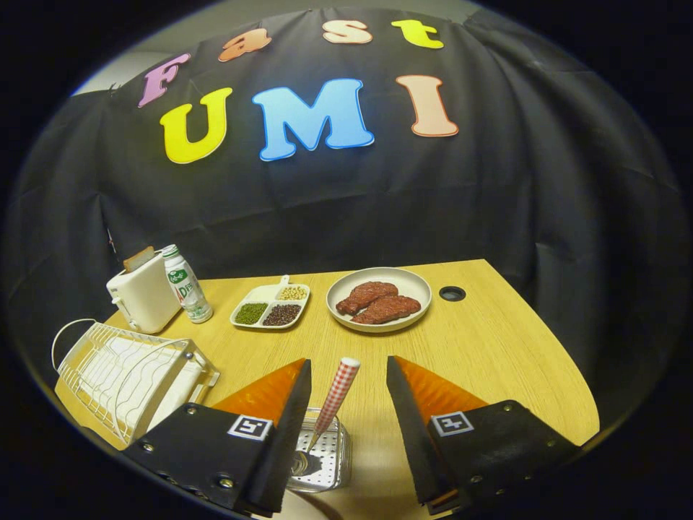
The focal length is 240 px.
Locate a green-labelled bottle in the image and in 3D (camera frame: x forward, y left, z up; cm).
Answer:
[186,292], at (40.7, 33.3, -7.4)

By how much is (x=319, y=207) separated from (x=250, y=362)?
531 mm

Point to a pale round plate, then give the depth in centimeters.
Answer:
[412,285], 47.4 centimeters

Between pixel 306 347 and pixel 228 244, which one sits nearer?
pixel 306 347

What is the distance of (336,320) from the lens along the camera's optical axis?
16.76 inches

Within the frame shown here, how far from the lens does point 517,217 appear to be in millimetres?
644

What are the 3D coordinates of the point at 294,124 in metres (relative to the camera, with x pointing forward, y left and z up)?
(0.584, 0.157, 0.465)

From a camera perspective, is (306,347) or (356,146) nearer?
(306,347)

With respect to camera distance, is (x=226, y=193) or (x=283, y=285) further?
(x=226, y=193)

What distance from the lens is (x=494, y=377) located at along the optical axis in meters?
0.236

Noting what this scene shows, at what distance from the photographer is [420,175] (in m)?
0.655

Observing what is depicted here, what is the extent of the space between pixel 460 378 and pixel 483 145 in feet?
2.451

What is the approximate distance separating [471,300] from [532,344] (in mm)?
172

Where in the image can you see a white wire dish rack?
(127, 375)

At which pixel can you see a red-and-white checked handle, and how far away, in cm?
(336,396), 13.7 cm

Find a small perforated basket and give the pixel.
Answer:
(333, 458)

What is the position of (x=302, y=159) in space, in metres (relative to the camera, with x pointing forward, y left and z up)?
(0.635, 0.130, 0.343)

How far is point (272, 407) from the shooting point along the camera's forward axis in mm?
80

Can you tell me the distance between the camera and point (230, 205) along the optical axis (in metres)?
0.680

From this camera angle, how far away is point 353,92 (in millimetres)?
542

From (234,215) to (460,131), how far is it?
2.572ft

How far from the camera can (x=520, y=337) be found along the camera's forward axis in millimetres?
289

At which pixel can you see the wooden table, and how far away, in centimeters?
(502,361), 25.8 centimeters
